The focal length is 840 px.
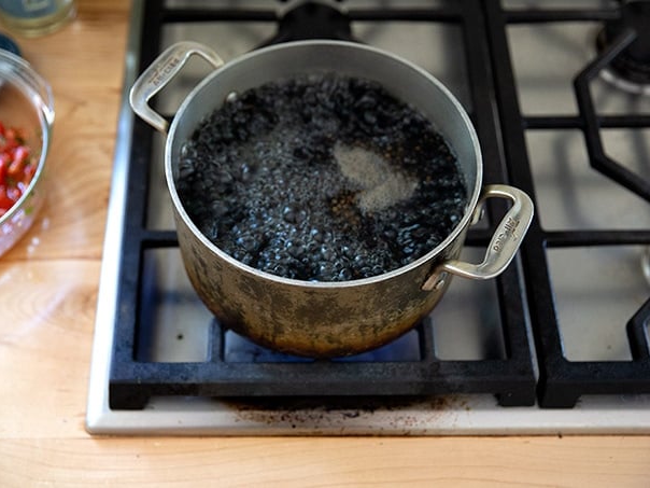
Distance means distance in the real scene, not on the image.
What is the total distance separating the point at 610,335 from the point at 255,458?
32 cm

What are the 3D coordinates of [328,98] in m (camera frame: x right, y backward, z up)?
(0.00, -0.72, 0.13)

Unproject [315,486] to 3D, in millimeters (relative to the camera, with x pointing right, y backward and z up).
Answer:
(-7, -657, -190)

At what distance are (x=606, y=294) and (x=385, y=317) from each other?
0.84 feet

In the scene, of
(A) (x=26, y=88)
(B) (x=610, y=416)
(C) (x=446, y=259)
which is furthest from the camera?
(A) (x=26, y=88)

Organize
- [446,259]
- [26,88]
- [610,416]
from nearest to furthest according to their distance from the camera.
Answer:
1. [446,259]
2. [610,416]
3. [26,88]

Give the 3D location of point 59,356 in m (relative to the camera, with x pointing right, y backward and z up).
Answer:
(-0.23, -0.71, -0.10)

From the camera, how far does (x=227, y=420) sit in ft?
2.21

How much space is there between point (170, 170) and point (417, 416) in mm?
281

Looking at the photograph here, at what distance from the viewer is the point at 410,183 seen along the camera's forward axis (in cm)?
68

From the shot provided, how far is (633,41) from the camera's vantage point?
2.86 ft

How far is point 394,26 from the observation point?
93 centimetres

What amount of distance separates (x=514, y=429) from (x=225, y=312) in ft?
0.83

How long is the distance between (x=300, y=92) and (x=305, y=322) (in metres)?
0.23

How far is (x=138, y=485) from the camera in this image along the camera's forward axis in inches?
25.7

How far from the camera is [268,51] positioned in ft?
2.28

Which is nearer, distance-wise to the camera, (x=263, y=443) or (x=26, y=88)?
(x=263, y=443)

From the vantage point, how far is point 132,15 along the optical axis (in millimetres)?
877

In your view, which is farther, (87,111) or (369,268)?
(87,111)

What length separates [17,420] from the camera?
68cm

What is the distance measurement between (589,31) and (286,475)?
59cm

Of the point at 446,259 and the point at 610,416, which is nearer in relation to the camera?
the point at 446,259

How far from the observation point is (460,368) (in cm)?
67
